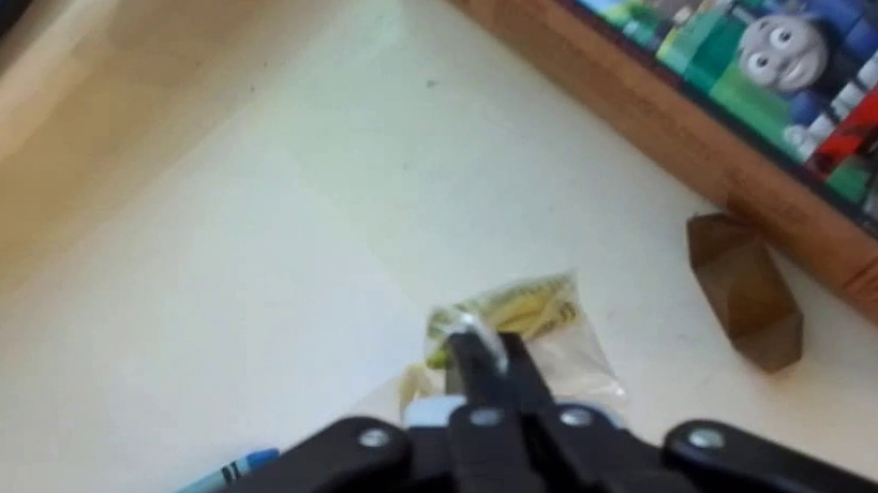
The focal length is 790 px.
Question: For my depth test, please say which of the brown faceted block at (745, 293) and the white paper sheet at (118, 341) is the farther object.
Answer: It would be the white paper sheet.

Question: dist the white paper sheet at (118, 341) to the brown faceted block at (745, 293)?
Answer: Just about 25.3 centimeters.

